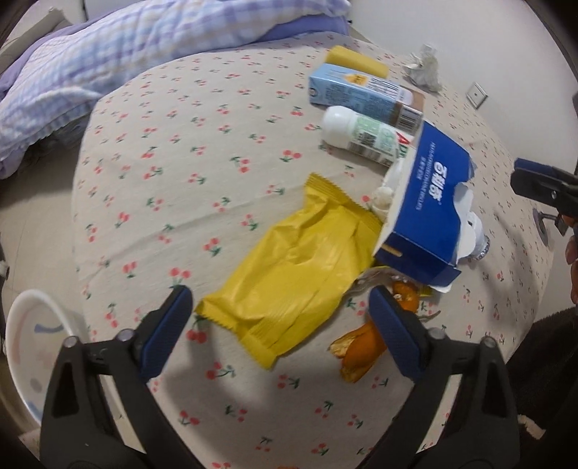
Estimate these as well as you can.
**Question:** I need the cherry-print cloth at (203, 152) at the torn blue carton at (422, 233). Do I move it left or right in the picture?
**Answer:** right

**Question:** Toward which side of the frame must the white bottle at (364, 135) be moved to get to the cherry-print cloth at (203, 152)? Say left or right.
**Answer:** left

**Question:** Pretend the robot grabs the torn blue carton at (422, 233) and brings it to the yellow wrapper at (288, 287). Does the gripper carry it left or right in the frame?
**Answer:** left

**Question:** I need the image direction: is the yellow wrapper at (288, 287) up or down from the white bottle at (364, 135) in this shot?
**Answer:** down

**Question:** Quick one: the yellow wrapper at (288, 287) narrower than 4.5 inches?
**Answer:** yes

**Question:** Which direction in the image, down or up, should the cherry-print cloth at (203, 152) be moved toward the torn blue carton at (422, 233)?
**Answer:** down

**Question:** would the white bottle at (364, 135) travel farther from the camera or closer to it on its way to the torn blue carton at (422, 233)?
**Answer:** closer

